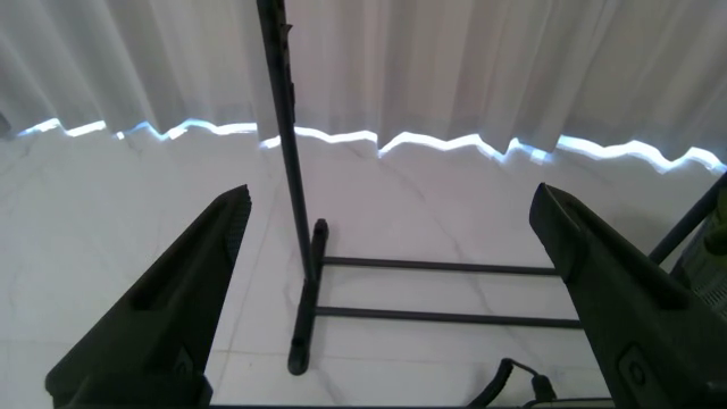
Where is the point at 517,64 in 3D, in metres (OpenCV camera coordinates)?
(0.480, -0.427, 1.115)

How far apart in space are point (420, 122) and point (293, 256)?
2.215ft

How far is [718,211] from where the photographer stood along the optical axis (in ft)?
1.813

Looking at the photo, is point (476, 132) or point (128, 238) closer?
point (128, 238)

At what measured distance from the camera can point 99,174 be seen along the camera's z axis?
3.879 ft

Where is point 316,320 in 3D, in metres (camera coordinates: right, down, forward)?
(-0.100, 0.266, 0.836)

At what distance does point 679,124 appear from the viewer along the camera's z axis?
1223 millimetres

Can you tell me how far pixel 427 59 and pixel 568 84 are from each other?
0.442m

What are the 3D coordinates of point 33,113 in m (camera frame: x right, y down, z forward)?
(-1.165, -0.324, 1.300)

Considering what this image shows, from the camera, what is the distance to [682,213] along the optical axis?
110.2 centimetres

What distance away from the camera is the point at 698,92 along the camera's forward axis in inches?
45.20

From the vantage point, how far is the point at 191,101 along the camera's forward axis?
131.2cm

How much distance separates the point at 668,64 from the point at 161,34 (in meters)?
1.563

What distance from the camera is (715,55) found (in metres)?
1.073

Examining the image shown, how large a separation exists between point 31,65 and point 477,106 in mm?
1469

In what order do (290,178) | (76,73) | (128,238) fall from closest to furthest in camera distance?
(290,178) < (128,238) < (76,73)

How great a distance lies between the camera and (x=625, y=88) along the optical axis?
116.3 cm

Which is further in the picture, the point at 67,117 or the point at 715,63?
the point at 67,117

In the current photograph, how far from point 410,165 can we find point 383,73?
0.312 metres

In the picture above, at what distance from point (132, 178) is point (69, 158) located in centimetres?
27.7

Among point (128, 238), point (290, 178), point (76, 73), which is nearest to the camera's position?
point (290, 178)

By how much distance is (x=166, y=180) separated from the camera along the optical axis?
46.12 inches

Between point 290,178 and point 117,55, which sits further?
point 117,55
